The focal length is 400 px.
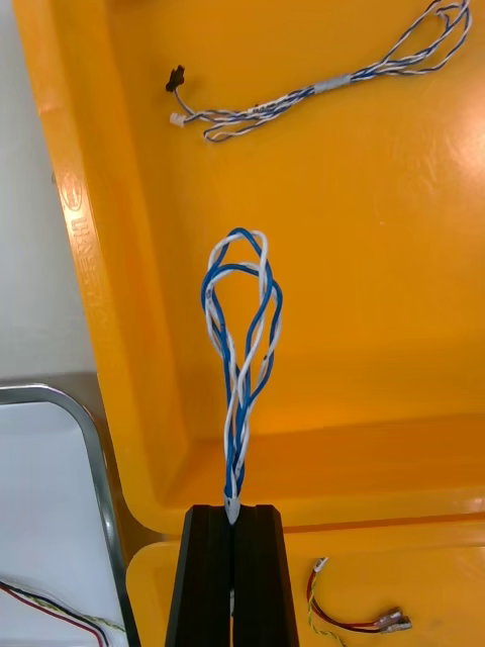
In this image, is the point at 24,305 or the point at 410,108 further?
the point at 24,305

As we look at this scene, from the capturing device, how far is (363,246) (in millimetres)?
233

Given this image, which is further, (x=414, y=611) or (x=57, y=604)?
(x=57, y=604)

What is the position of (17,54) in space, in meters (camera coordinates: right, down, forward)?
(-0.127, -0.158, 0.231)

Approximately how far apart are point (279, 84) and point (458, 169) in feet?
0.363

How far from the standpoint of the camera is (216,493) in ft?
0.703

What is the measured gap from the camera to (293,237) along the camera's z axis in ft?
0.775

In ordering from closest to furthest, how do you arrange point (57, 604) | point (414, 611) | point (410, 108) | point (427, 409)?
point (410, 108), point (427, 409), point (414, 611), point (57, 604)

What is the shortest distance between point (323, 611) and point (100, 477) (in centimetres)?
18.7

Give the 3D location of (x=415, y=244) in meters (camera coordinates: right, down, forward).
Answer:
(0.106, -0.046, 0.230)

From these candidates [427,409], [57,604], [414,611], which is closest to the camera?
[427,409]

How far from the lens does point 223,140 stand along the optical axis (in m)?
0.229

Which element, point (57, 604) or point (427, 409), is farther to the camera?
point (57, 604)

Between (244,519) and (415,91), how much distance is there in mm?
232

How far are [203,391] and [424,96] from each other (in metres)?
0.214

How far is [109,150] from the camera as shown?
0.208m

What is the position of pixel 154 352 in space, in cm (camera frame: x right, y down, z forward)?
(-4.6, 1.7, 23.2)

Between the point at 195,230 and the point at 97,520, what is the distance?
8.58 inches

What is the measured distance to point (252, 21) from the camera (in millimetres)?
216

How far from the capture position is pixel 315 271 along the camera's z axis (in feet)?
0.784

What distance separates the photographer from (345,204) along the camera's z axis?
230 millimetres

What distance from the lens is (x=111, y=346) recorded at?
19.1 cm

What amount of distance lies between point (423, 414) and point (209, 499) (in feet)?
0.468
